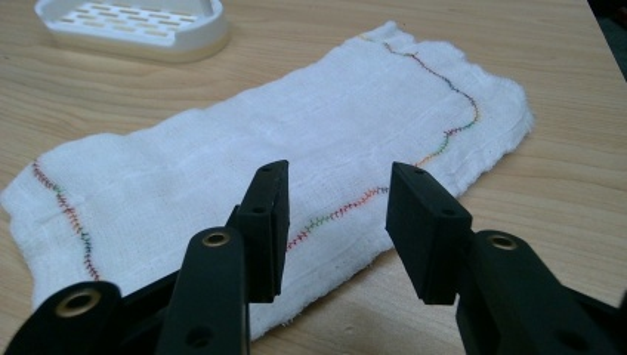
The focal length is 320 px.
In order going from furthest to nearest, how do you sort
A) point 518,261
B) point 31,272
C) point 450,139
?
point 450,139, point 31,272, point 518,261

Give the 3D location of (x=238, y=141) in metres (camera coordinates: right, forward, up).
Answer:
(-0.045, 0.195, 0.023)

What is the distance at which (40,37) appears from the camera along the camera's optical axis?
28.5cm

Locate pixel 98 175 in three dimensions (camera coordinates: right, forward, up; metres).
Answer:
(-0.117, 0.175, 0.002)

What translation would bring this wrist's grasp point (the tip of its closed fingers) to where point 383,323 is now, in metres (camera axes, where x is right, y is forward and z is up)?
(0.020, 0.018, -0.051)

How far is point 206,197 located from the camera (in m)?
0.168

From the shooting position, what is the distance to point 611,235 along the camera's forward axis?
0.501 feet

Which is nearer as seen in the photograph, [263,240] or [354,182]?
[263,240]

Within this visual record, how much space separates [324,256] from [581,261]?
0.386ft

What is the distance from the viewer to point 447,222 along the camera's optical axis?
7.1 cm

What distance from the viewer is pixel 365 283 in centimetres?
14.1

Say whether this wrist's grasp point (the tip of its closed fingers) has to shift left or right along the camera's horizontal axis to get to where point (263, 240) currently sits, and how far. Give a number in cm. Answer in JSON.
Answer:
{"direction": "left", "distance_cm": 2.0}

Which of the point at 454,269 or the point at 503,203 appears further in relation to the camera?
the point at 503,203

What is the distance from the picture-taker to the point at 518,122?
0.195 metres

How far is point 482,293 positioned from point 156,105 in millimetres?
225

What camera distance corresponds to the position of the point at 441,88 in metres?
0.215

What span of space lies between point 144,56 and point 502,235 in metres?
0.281

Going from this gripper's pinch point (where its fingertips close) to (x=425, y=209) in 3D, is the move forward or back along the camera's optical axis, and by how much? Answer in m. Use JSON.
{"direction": "back", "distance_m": 0.036}

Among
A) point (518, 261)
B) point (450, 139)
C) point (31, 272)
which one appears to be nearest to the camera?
point (518, 261)

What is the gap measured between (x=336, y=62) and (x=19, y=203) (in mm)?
209

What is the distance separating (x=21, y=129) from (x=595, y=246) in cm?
33.4

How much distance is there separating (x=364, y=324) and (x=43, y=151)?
21.1 centimetres

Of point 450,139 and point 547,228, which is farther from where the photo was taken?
point 450,139

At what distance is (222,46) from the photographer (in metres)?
0.263

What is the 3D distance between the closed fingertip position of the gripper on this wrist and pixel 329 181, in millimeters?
60

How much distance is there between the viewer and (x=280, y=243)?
0.081m

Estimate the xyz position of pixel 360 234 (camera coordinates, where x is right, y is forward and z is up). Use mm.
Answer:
(23, 152, -27)
